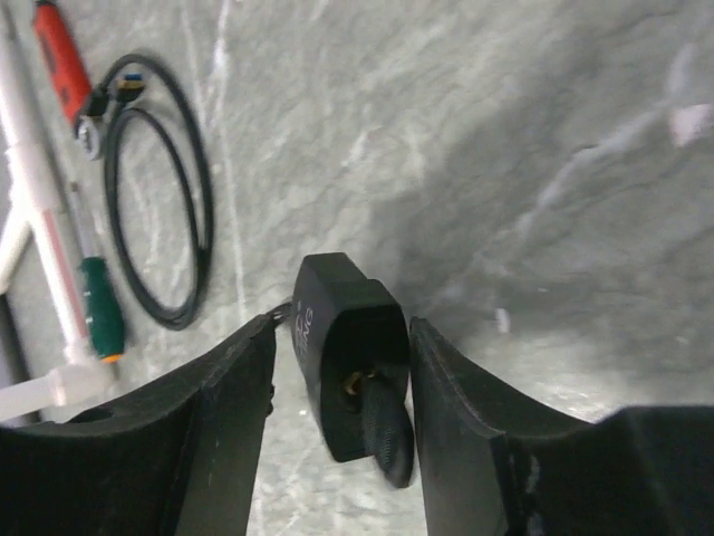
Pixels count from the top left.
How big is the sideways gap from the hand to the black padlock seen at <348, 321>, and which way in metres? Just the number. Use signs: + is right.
+0.003
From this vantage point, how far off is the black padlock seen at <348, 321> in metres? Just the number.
0.139
